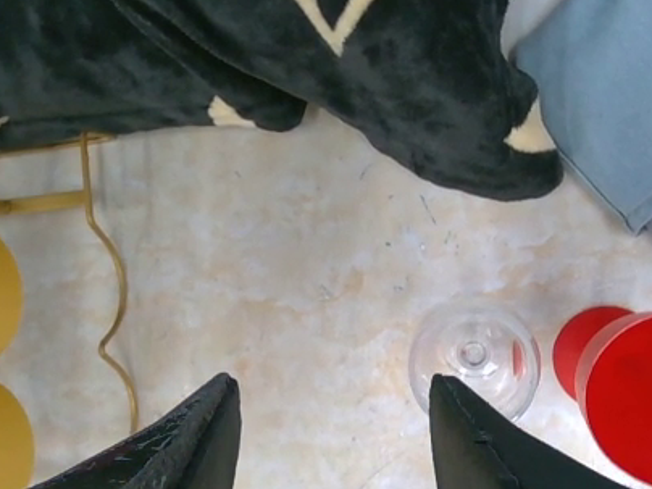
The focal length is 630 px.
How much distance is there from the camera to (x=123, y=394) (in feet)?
1.708

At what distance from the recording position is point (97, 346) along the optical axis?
52.9 cm

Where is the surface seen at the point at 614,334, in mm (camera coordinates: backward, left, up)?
(-284, -134, -42)

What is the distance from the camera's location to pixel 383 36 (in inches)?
13.95

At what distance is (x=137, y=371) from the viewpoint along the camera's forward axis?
1.702ft

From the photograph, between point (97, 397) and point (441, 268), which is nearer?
point (441, 268)

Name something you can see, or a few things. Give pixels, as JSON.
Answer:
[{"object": "clear glass", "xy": [475, 357]}]

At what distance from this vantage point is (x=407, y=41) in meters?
0.353

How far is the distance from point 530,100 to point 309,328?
22.7 centimetres

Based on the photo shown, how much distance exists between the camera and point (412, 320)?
468 mm

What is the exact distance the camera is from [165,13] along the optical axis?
370mm

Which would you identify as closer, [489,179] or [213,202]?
[489,179]

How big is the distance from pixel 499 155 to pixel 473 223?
7.5 cm

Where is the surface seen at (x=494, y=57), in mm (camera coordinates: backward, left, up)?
(-371, -98, 107)

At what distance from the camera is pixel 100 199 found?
539mm

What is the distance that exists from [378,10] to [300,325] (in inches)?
9.44

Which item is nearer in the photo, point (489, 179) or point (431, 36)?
point (431, 36)

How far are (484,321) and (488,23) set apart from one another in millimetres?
198
